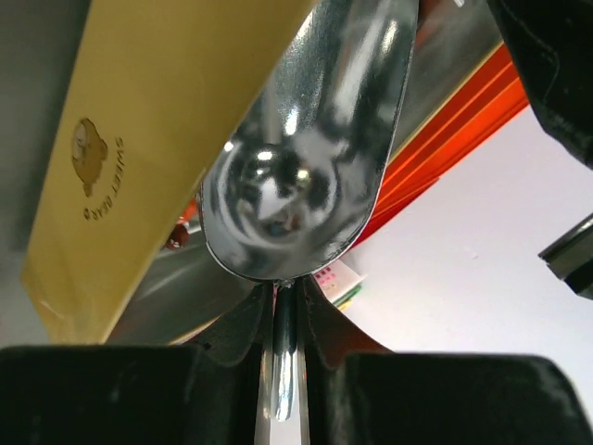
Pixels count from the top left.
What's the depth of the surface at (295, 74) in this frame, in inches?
4.2 in
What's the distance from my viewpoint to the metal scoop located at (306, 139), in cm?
11.6 cm
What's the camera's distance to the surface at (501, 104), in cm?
33.9 cm
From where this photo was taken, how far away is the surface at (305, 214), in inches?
4.7 in
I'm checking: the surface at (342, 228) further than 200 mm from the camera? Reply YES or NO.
NO
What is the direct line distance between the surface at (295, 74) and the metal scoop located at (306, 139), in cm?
2.0 cm
